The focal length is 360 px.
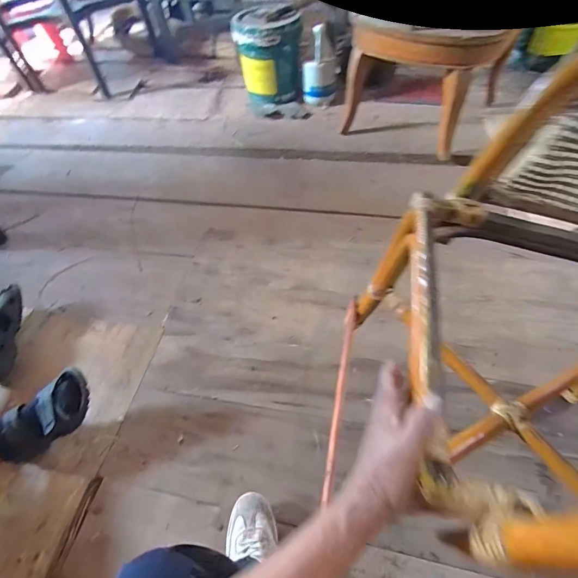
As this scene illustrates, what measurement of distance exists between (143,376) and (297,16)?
1.560 meters

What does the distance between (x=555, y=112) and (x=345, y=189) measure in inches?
34.54

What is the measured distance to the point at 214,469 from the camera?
31.61 inches

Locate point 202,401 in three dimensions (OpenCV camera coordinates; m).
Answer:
(-0.214, 0.279, 0.892)

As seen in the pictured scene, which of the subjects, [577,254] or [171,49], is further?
[171,49]

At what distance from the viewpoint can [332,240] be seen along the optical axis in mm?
1168

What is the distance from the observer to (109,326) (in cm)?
106.0

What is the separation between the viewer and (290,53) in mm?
1572

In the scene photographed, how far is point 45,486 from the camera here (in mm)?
799

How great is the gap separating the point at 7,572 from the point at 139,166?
1352mm

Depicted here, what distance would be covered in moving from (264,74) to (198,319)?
124.2 centimetres

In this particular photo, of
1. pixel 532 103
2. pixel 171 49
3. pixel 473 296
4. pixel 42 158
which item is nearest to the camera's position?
pixel 532 103

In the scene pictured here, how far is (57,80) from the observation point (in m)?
2.020

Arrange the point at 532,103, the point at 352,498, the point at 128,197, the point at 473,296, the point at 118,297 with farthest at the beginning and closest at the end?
1. the point at 128,197
2. the point at 118,297
3. the point at 473,296
4. the point at 532,103
5. the point at 352,498

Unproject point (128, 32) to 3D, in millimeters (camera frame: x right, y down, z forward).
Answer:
(-1002, -1605, 2245)

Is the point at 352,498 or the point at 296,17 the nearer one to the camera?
the point at 352,498

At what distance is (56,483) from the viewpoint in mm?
804

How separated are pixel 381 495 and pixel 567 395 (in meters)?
0.746

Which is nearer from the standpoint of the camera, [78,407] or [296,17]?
[78,407]

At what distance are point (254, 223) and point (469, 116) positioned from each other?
1065 mm

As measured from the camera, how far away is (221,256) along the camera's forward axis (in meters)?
1.165

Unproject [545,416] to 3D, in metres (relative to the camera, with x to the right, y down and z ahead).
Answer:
(0.577, 0.286, 0.807)

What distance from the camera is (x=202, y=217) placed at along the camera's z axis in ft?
4.253
